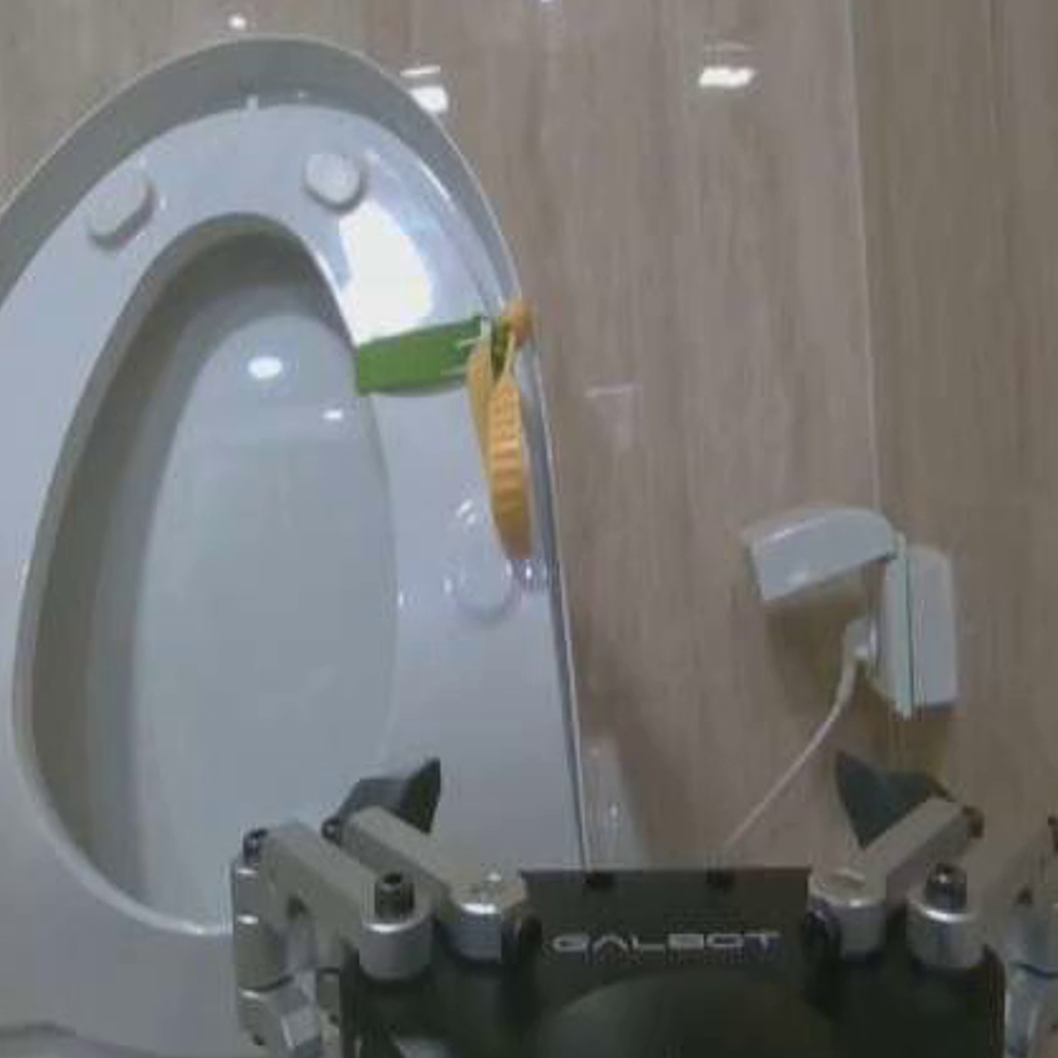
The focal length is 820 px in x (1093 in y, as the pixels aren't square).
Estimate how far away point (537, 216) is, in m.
0.740
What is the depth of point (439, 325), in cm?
44.4
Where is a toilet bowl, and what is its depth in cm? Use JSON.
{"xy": [183, 583], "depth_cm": 48.6}
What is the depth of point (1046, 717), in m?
0.507
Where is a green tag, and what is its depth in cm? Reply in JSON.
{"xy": [413, 360], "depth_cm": 44.5}
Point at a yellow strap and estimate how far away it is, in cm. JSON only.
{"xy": [492, 391], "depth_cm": 40.8}
